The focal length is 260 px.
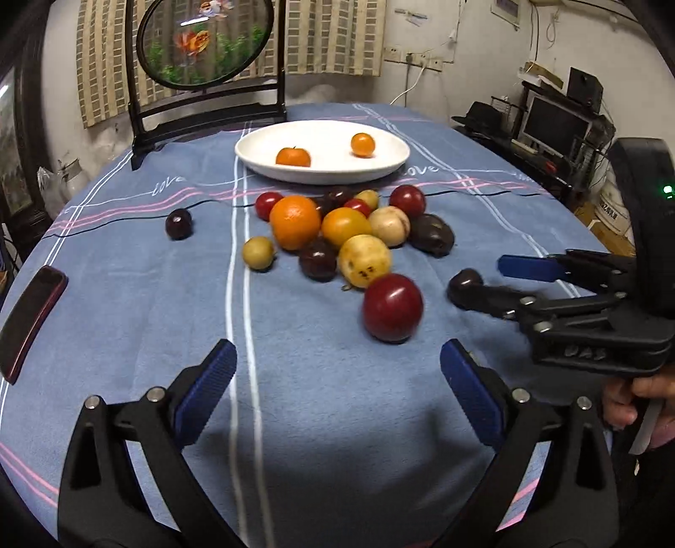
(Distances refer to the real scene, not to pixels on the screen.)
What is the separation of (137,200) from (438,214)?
40.3 cm

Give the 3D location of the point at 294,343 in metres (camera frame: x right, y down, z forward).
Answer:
(-0.027, 0.048, 0.157)

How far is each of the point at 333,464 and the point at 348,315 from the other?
0.322 ft

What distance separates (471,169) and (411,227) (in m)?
0.25

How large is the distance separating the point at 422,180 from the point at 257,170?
0.711 ft

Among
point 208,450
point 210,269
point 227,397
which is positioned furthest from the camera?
point 210,269

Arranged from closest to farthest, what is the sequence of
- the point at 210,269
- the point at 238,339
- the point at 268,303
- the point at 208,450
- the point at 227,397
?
1. the point at 208,450
2. the point at 227,397
3. the point at 238,339
4. the point at 268,303
5. the point at 210,269

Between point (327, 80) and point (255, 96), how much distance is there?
1.125ft

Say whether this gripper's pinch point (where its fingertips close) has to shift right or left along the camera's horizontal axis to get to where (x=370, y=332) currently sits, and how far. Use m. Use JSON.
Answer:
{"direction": "right", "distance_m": 0.021}

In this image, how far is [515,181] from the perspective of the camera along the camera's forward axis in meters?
0.37

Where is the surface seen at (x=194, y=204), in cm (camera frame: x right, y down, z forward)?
(-16.6, -7.3, 26.2)

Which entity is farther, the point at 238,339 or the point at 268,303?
the point at 268,303

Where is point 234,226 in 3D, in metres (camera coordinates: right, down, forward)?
(-0.101, -0.041, 0.239)

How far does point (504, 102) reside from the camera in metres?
1.03

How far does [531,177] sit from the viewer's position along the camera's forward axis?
0.83 metres

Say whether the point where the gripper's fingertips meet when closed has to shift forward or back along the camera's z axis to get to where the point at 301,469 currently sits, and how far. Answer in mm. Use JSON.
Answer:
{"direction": "back", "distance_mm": 31}

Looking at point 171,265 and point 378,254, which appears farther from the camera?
point 171,265

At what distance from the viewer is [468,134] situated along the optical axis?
1.15 m

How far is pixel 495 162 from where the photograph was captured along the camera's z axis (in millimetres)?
428

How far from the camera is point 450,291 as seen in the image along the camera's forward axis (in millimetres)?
182

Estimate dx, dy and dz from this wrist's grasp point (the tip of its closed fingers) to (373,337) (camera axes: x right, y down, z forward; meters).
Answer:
(0.024, 0.011, 0.032)

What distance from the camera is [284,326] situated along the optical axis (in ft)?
0.54

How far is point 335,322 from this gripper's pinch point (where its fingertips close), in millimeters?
40

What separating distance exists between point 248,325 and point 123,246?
0.20 m

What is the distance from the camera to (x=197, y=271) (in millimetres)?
198

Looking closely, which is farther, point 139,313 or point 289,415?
point 139,313

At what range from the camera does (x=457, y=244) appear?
9.47 inches
